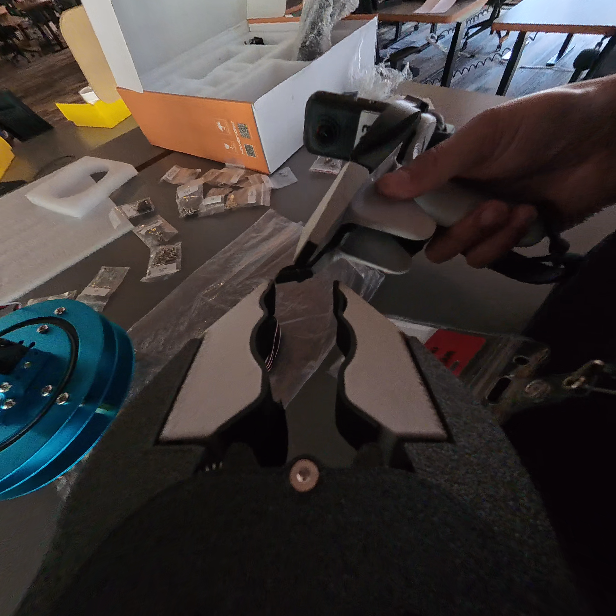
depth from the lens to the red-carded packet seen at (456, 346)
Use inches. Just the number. 7.4
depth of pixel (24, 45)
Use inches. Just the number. 196.4
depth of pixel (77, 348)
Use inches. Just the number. 6.4
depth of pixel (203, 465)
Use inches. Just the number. 2.3
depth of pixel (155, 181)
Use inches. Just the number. 15.9
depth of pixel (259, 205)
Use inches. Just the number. 13.2
